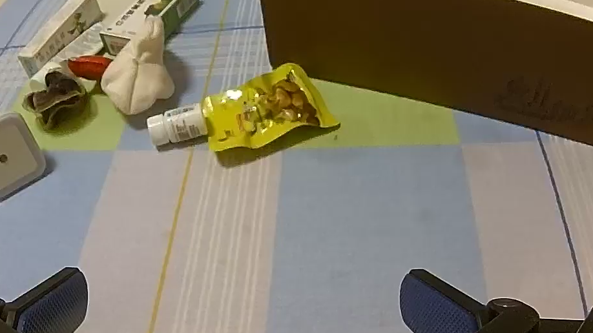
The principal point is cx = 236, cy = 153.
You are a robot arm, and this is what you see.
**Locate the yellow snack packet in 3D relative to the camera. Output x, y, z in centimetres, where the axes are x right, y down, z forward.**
(2.9, -4.6, 40.4)

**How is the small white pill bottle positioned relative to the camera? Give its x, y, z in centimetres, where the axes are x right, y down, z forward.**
(-4.7, -2.8, 39.5)

